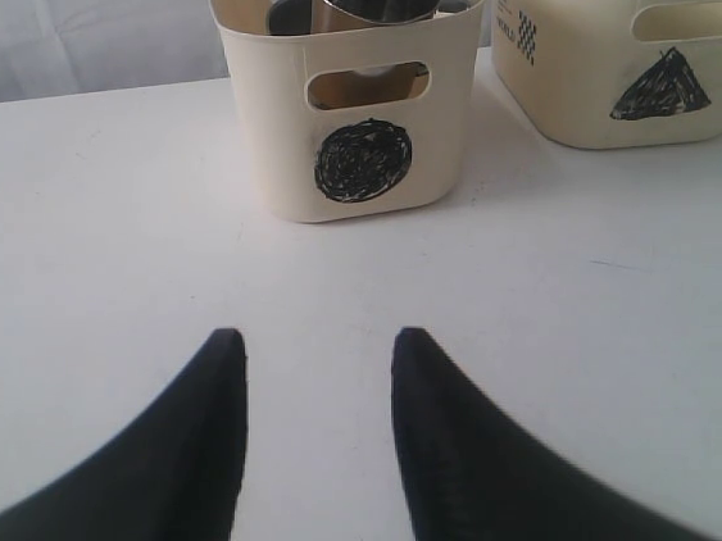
How much do the fingers need to go left or right to get in line with the circle bin located at (350,94)? In mm, please. Reply in plain English.

That's 29 mm to the right.

What advance is still needed to bring the fingertips level with the circle bin located at (350,94)? In mm, please. Reply in plain English.

Approximately 362 mm.

